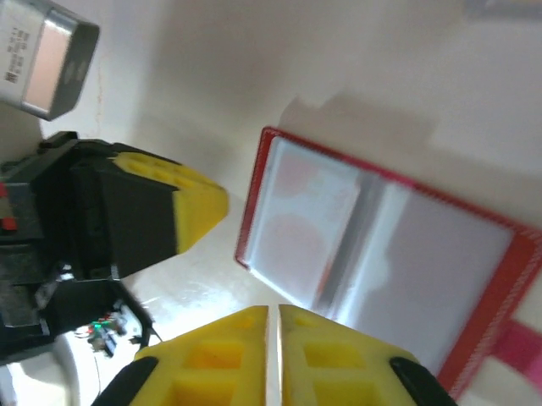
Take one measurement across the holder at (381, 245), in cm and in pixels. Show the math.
Real size ≈ 15.6 cm
Edge pixels: (253, 171), (507, 320)
Size in the image = √((507 - 253)² + (320 - 171)²) = 294 px
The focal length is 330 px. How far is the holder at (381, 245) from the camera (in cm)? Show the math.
Distance from the camera = focal length · real size / size in the image = 330 · 15.6 / 294 = 17.5 cm
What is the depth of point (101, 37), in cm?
35.1
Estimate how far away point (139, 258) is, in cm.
16.6
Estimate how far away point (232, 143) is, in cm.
24.2
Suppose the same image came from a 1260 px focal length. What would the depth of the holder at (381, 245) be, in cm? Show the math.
Distance from the camera = focal length · real size / size in the image = 1260 · 15.6 / 294 = 66.9 cm
